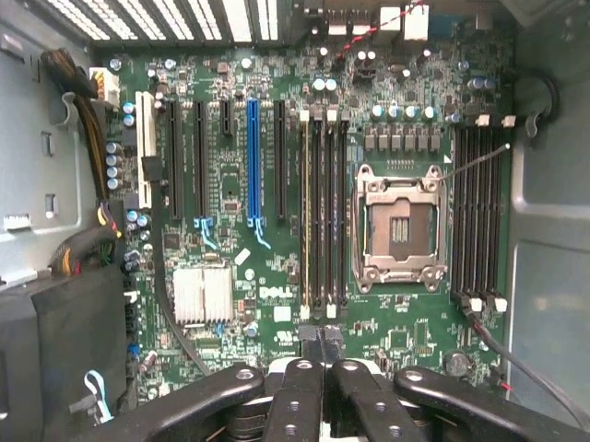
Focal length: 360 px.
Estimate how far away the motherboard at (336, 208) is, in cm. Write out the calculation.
Physical size ≈ 30.5 cm
Edges: (126, 219), (507, 200)
Size in pixels = √((507 - 126)² + (219 - 200)²) = 381 px
Distance from the camera = focal length × physical size / size in pixels = 360 × 30.5 / 381 = 28.8 cm
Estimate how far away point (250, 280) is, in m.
0.29
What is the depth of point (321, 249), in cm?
29.1
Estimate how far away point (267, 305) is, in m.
0.30
